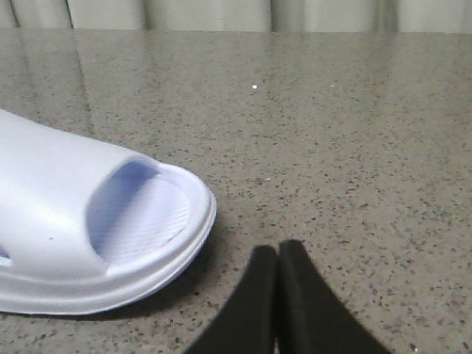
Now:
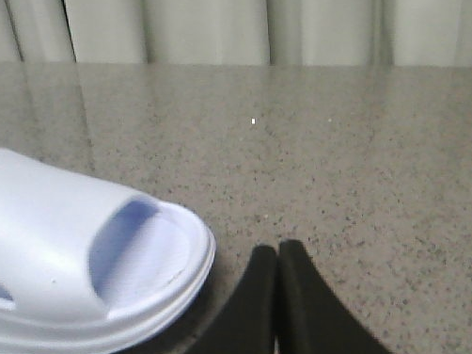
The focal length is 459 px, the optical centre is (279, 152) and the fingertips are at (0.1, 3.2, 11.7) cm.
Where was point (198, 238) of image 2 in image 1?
[199, 199]
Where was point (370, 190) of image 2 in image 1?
[374, 154]
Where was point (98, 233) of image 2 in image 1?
[95, 193]
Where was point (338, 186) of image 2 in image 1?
[341, 150]
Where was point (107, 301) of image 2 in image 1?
[106, 259]
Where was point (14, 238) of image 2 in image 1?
[10, 197]
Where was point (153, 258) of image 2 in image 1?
[153, 218]
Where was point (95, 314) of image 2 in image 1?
[94, 272]
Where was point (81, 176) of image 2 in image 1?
[79, 138]
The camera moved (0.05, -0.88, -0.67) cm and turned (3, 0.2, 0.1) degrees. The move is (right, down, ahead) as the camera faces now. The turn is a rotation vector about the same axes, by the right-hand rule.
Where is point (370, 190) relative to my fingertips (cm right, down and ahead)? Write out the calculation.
In image 1: (374, 154)
Lens distortion: small
Without the rotation = (374, 154) rotated by (-3, -0.2, -0.1) degrees = (373, 178)
Parallax in y = 178 - 190 = -12 px
Pixels from centre = 178 - 152 = 26 px
Depth = (focal length * move down - pixels from centre * move ahead) / parallax = (459 * (-0.88) - 26 * (-0.67)) / (-12) = (-403.92 - (-17.42)) / (-12) = -386.5 / (-12) = 32.2 cm
Right of the camera = (x - centre x) * depth / focal length = (370 - 279) * 32.2 / 459 = 6.4 cm
Down from the camera = (y - centre y) * depth / focal length = (190 - 152) * 32.2 / 459 = 2.7 cm
From the fingertips = (right, down, depth) - fingertips = (6.4, 2.7, 32.2) - (0.1, 3.2, 11.7) = (6.3, -0.5, 20.5) cm
Is that point where the fingertips would close? no
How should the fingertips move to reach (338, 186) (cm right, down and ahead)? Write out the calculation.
In image 1: (341, 150)
Lens distortion: small
Without the rotation = (341, 150) rotated by (-3, -0.2, -0.1) degrees = (339, 174)
Parallax in y = 174 - 186 = -12 px
Pixels from centre = 174 - 152 = 22 px
Depth = (focal length * move down - pixels from centre * move ahead) / parallax = (459 * (-0.88) - 22 * (-0.67)) / (-12) = (-403.92 - (-14.74)) / (-12) = -389.18 / (-12) = 32.4 cm
Right of the camera = (x - centre x) * depth / focal length = (338 - 279) * 32.4 / 459 = 4.2 cm
Down from the camera = (y - centre y) * depth / focal length = (186 - 152) * 32.4 / 459 = 2.4 cm
From the fingertips = (right, down, depth) - fingertips = (4.2, 2.4, 32.4) - (0.1, 3.2, 11.7) = (4.1, -0.8, 20.7) cm
Is that point where the fingertips would close? no
